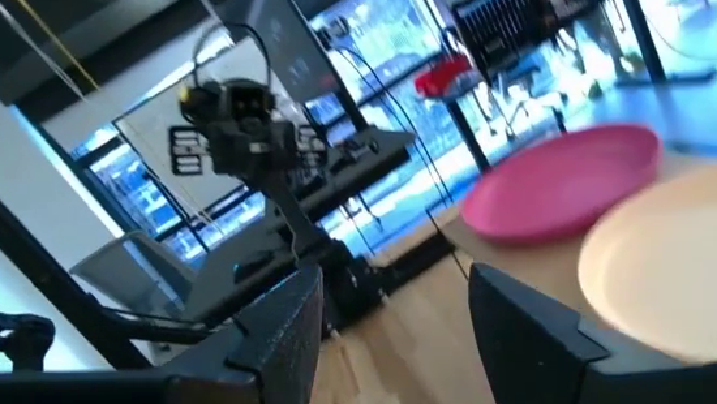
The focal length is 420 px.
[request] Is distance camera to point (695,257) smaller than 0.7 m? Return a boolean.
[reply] true
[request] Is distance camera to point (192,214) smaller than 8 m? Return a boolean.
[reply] true
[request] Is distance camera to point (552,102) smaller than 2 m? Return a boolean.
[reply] false
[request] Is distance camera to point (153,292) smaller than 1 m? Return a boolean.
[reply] false
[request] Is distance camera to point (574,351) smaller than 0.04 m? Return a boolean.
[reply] false
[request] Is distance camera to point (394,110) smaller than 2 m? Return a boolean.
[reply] false
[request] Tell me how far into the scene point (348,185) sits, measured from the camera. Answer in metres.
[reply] 1.06 m
